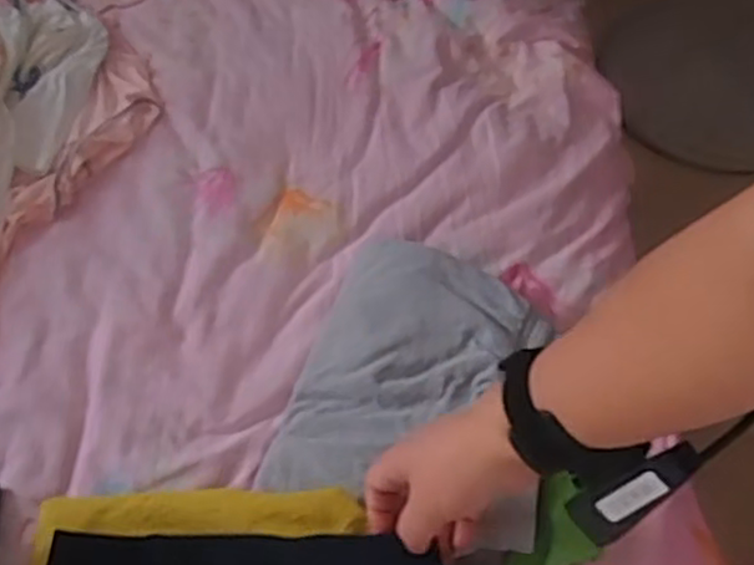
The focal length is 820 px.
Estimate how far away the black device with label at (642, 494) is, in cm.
43.8
